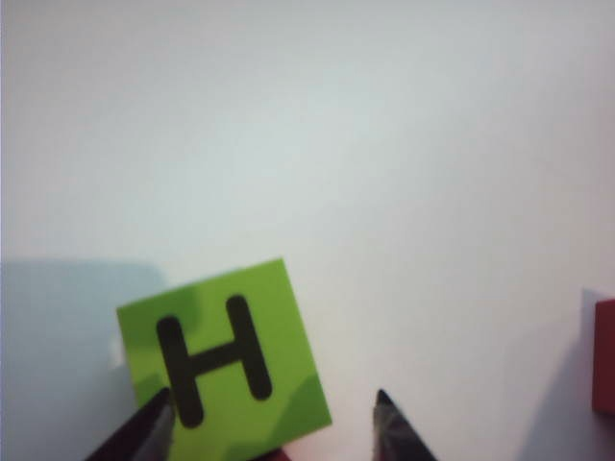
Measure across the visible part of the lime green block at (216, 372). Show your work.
Physical size ≈ 4.9 cm
Edge pixels: (136, 396), (309, 345)
Size in the image = √((309 − 136)² + (396 − 345)²) = 180 px
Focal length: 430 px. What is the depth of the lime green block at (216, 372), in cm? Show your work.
Depth = focal length × physical size ÷ size in the image = 430 × 4.9 ÷ 180 = 11.7 cm
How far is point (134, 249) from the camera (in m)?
0.175
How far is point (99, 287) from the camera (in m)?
0.169
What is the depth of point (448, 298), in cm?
19.8
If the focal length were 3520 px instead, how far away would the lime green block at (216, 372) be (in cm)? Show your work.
Depth = focal length × physical size ÷ size in the image = 3520 × 4.9 ÷ 180 = 95.8 cm
